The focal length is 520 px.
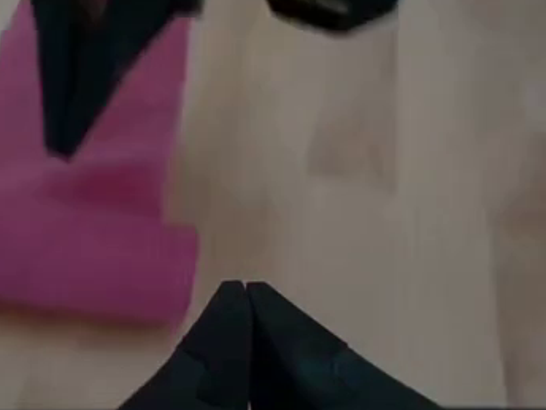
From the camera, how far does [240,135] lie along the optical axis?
26.1 centimetres

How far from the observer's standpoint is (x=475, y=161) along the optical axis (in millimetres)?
285

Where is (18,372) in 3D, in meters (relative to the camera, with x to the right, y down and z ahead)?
(-0.091, 0.060, 0.171)

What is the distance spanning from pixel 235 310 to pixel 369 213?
0.551 feet

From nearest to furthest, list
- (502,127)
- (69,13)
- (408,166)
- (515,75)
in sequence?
(69,13)
(408,166)
(502,127)
(515,75)

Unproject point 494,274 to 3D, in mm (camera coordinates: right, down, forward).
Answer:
(97, 31, 243)

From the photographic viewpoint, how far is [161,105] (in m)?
0.256

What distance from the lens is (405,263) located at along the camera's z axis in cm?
23.7

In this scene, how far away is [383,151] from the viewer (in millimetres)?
276

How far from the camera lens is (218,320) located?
0.084 meters

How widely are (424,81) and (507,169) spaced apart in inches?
2.75

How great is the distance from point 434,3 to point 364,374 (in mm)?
355

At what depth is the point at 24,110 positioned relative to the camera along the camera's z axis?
0.235 m

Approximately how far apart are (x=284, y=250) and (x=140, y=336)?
73mm

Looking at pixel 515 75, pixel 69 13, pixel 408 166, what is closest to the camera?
pixel 69 13

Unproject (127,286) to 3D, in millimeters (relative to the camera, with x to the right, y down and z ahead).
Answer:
(-51, 29, 175)

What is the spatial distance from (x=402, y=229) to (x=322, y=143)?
0.059m

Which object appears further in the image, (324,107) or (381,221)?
(324,107)

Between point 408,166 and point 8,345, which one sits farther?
point 408,166

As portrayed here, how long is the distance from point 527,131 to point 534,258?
0.290ft

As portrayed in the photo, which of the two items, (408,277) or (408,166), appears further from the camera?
(408,166)

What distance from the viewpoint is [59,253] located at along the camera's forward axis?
17.1 cm

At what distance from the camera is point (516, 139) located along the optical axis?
0.992 feet
